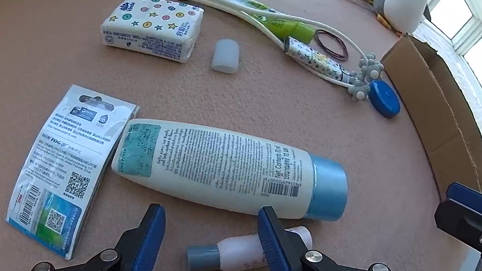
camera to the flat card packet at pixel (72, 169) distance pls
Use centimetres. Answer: Around 12.4 centimetres.
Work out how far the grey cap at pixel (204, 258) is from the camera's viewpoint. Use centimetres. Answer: 11.3 centimetres, roughly.
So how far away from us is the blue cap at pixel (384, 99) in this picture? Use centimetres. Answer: Close to 20.7 centimetres.
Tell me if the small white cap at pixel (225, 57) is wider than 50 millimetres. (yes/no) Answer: No.
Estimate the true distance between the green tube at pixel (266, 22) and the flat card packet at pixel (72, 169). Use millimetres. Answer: Roughly 217 millimetres in a straight line.
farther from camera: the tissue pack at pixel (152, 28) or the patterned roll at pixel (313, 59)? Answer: The patterned roll, I'd say.
